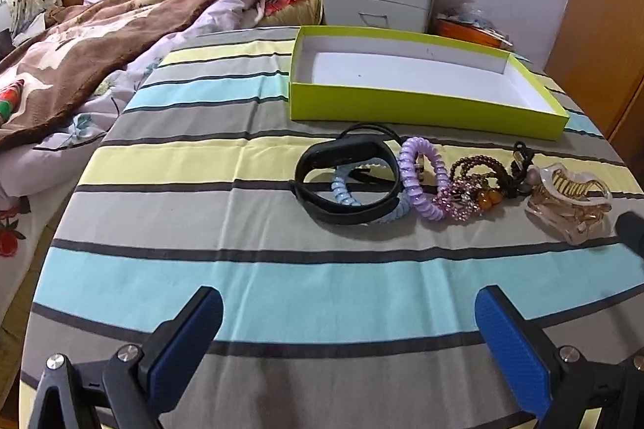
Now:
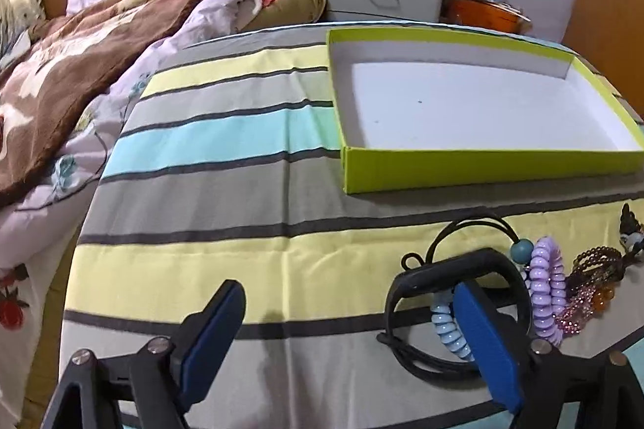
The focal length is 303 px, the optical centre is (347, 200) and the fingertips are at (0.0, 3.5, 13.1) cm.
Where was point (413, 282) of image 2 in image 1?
[316, 150]
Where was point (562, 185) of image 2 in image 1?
[467, 133]
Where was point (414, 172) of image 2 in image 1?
[338, 105]
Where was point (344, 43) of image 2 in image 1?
[312, 36]
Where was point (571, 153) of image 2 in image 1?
[476, 103]
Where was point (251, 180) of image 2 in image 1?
[231, 111]
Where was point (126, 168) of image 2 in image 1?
[144, 104]
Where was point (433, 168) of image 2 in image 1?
[351, 103]
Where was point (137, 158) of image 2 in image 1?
[152, 100]
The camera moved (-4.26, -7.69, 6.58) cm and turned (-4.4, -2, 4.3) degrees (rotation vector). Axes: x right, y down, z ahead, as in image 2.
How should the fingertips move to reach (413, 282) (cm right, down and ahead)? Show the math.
In image 1: (316, 150)
Lens distortion: small
Corrected for the turn = (316, 150) rotated by (4.4, 2, -4.3) degrees = (322, 128)
Parallax in y = 128 - 282 = -154 px
Pixels from centre = 128 - 200 = -72 px
Depth = (focal length × move down - pixels from centre × move ahead) / parallax = (303 × (-7.69) - (-72) × 6.58) / (-154) = (-2330.07 - (-473.76)) / (-154) = -1856.31 / (-154) = 12.1 cm
Right of the camera = (x - centre x) × depth / focal length = (413 - 347) × 12.1 / 303 = 2.6 cm
Down from the camera = (y - centre y) × depth / focal length = (282 - 200) × 12.1 / 303 = 3.3 cm
From the fingertips = (right, down, depth) - fingertips = (2.6, 3.3, 12.1) - (0.0, 3.5, 13.1) = (2.6, -0.2, -1.0) cm
Would the fingertips close on that exact spot? maybe
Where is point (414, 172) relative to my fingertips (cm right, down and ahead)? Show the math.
In image 1: (338, 105)
Lens distortion: small
Corrected for the turn = (338, 105) rotated by (4.4, 2, -4.3) degrees = (340, 79)
Parallax in y = 79 - 172 = -93 px
Pixels from centre = 79 - 200 = -121 px
Depth = (focal length × move down - pixels from centre × move ahead) / parallax = (303 × (-7.69) - (-121) × 6.58) / (-93) = (-2330.07 - (-796.18)) / (-93) = -1533.89 / (-93) = 16.5 cm
Right of the camera = (x - centre x) × depth / focal length = (414 - 347) × 16.5 / 303 = 3.6 cm
Down from the camera = (y - centre y) × depth / focal length = (172 - 200) × 16.5 / 303 = -1.5 cm
From the fingertips = (right, down, depth) - fingertips = (3.6, -1.5, 16.5) - (0.0, 3.5, 13.1) = (3.6, -5.0, 3.4) cm
Would the fingertips close on that exact spot? no
